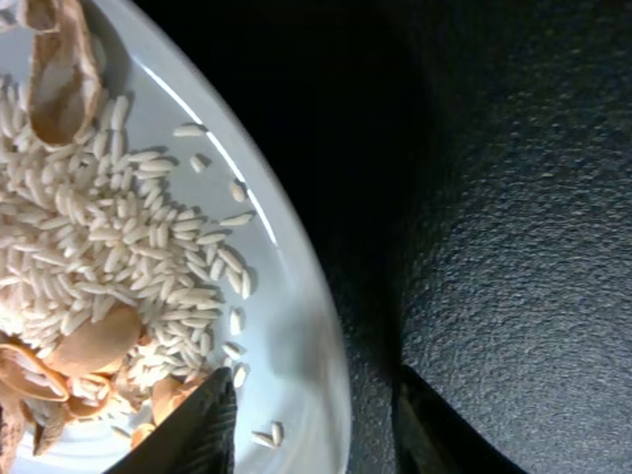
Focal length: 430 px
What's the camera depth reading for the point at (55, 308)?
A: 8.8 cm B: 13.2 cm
A
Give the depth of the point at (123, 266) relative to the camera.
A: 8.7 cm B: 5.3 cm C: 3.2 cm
A
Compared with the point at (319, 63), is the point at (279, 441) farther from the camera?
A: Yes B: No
A
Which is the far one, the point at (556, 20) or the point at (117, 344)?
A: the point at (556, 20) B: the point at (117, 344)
B
